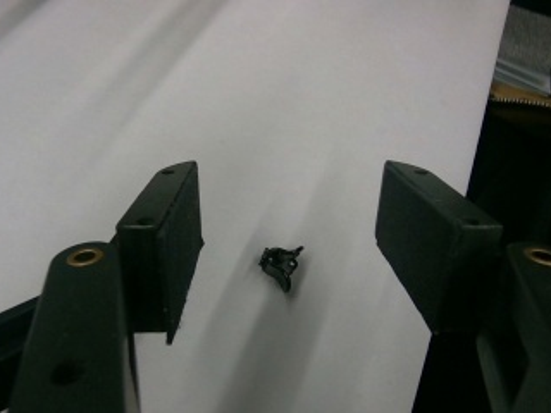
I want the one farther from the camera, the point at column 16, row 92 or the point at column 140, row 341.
The point at column 16, row 92
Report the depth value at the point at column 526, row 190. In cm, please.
21.8 centimetres
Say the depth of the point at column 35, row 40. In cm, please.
16.0 centimetres
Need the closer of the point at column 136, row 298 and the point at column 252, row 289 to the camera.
The point at column 136, row 298
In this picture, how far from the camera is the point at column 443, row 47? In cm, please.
19.0 centimetres
